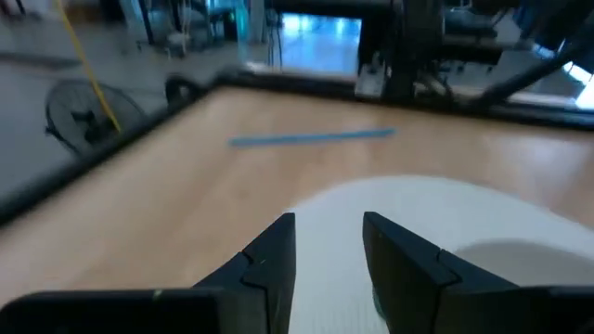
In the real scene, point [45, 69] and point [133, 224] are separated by 4.2 metres, point to point.
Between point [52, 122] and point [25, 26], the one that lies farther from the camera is point [25, 26].
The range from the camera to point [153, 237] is 0.3 metres.
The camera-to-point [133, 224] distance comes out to 0.3 metres.
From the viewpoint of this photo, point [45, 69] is 3.3 metres away.
